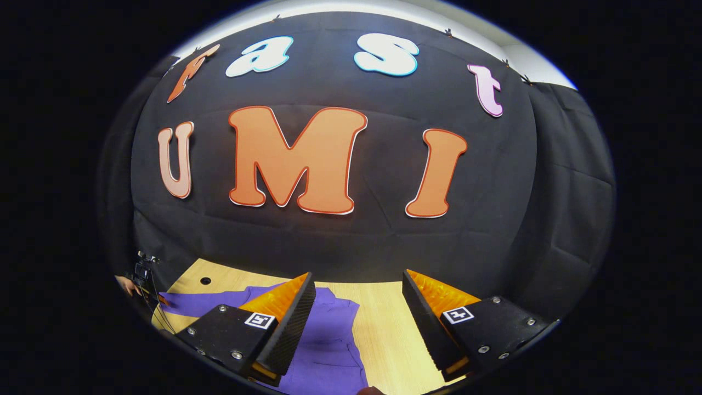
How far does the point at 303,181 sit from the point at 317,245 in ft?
0.799

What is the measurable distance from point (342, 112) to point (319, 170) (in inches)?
6.82

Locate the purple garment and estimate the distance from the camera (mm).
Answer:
(329, 334), 381 mm

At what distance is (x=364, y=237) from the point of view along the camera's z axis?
0.542 metres

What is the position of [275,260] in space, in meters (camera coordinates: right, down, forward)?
(-0.283, 0.240, 0.570)

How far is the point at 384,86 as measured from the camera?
354 mm

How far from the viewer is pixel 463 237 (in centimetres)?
60.2

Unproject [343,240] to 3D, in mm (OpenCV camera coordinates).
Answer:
(-29, 135, 540)

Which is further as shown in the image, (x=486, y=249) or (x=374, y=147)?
(x=486, y=249)

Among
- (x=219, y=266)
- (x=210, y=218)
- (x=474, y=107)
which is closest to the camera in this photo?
(x=474, y=107)

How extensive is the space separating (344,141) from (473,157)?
16.76 inches

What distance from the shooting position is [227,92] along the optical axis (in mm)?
301

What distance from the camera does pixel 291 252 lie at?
554 mm

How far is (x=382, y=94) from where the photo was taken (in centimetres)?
36.3

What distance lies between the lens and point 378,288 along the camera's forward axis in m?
0.656

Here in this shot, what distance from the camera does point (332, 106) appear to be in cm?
36.3

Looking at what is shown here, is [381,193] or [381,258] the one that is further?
[381,258]

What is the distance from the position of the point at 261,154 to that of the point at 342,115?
22.5cm
